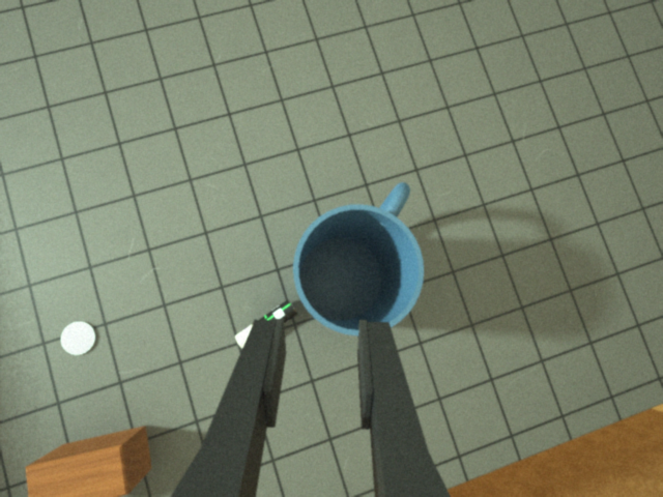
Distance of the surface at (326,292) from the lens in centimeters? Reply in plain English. Estimated at 32.5 cm.
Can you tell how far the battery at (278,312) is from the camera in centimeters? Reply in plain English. About 31.1 cm.
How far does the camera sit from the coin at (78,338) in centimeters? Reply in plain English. Close to 30.9 cm.
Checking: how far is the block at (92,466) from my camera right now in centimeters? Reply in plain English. The block at (92,466) sits about 26.0 cm away.
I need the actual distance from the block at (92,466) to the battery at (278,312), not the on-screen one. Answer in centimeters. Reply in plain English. Just about 15.7 cm.
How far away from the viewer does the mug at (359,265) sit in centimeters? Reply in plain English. Looks like 33.0 cm.
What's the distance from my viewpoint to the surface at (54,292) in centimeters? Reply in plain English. Its depth is about 31.4 cm.
